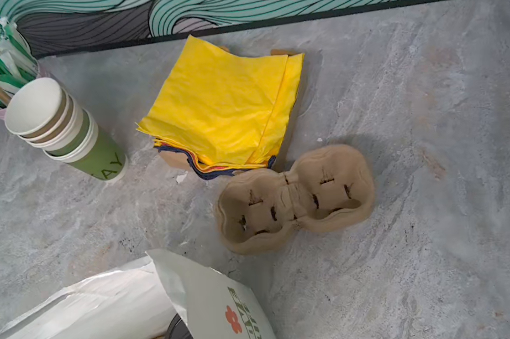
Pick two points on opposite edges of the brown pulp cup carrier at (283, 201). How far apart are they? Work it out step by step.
Physical size ≈ 21.5 cm
Edges: (217, 221), (372, 176)
Size in pixels = √((372 − 217)² + (221 − 176)²) = 161 px
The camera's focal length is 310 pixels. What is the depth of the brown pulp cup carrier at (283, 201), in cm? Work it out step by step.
Depth = focal length × physical size / size in pixels = 310 × 21.5 / 161 = 41.4 cm
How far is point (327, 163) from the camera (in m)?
0.439
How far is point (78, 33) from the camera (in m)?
0.724
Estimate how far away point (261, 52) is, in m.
0.605
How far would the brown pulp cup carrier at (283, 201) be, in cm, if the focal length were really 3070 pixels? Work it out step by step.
Depth = focal length × physical size / size in pixels = 3070 × 21.5 / 161 = 410.0 cm
